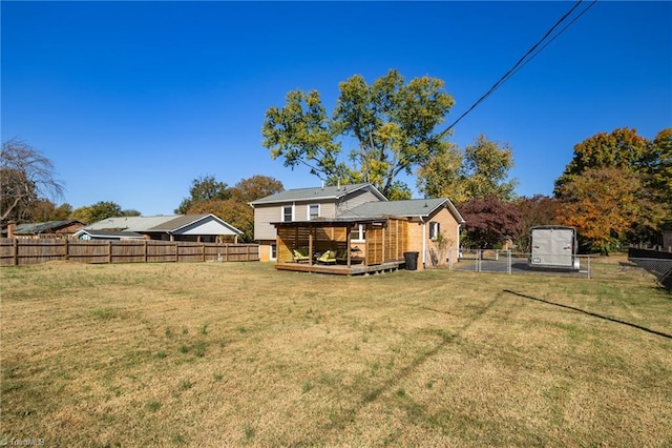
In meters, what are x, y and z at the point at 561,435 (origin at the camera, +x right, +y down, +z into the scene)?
(2.14, 2.01, 3.44)

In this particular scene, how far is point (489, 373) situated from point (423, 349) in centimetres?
115

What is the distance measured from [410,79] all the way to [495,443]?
38373 mm

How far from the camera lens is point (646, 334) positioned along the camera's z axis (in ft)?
22.2

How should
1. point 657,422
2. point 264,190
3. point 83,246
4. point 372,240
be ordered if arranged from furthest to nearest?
point 264,190 → point 83,246 → point 372,240 → point 657,422

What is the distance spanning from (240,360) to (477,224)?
82.0ft

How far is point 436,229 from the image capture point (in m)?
22.0

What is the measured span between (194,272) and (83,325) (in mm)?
10535

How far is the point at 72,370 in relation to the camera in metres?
4.78

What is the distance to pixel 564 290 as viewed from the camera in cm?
1218

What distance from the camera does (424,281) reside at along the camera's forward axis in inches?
577

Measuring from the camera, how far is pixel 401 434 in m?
3.42

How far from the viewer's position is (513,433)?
11.3 feet

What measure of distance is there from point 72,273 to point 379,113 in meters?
31.9

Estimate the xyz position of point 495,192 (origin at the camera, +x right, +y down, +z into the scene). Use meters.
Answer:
(16.41, -3.20, 37.28)

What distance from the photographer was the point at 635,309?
357 inches

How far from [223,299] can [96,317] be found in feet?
10.2

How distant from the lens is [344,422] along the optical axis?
3.64 m

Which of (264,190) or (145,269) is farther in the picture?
(264,190)

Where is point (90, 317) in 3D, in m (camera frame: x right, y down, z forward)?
(-5.20, 1.97, 7.66)

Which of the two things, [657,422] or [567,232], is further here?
[567,232]

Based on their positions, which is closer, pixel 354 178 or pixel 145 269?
pixel 145 269

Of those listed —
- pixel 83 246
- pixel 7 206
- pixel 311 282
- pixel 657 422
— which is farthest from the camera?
pixel 7 206
